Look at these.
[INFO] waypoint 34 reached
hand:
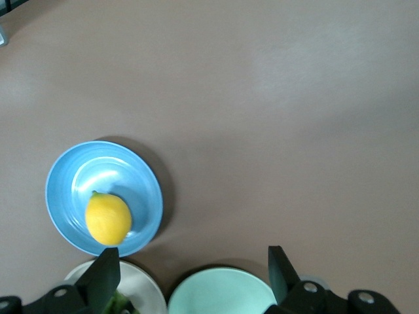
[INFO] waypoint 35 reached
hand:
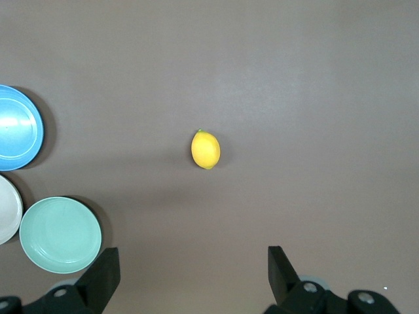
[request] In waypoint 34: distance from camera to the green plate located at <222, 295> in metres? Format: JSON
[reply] {"value_m": 0.442}
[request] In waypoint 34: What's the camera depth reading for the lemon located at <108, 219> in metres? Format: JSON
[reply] {"value_m": 0.378}
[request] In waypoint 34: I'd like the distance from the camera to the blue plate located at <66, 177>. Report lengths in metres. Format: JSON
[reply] {"value_m": 0.422}
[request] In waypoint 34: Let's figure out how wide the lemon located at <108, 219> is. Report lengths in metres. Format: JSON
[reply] {"value_m": 0.070}
